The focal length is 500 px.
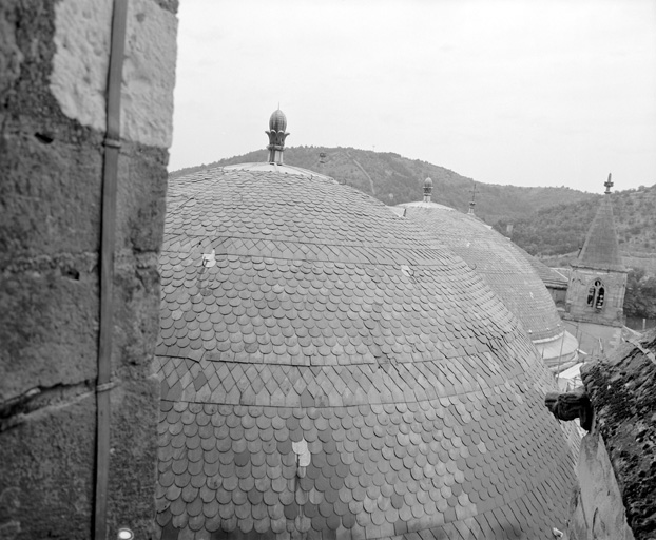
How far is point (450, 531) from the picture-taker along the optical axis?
5.58 metres

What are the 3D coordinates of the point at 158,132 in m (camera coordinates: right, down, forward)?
(-0.61, -0.50, 1.82)

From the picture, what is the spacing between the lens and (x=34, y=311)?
1.49m

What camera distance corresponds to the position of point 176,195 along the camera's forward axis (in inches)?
312

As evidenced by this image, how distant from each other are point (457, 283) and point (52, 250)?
24.5ft

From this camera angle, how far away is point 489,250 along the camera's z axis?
20.0 meters

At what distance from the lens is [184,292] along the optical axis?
6336 mm

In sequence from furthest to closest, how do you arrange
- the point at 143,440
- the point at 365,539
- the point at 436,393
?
1. the point at 436,393
2. the point at 365,539
3. the point at 143,440

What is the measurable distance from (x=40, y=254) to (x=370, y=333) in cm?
517

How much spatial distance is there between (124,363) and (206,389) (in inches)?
155

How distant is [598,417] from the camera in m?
3.04

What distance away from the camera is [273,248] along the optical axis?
6.78 metres

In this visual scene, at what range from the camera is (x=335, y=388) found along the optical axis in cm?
580

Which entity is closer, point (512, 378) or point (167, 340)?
point (167, 340)

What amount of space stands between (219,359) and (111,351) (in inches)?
162

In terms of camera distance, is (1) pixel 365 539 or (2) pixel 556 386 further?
(2) pixel 556 386

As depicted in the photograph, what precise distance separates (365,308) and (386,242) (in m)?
1.59

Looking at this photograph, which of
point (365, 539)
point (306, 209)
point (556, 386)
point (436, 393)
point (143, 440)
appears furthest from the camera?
point (556, 386)

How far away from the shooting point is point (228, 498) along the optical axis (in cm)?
504

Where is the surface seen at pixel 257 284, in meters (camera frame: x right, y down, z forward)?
(-0.89, 0.18, 6.37)

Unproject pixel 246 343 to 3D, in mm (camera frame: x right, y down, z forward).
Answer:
(-947, 850, 5844)

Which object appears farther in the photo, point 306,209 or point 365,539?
point 306,209

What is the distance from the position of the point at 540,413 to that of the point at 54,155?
7.96 meters
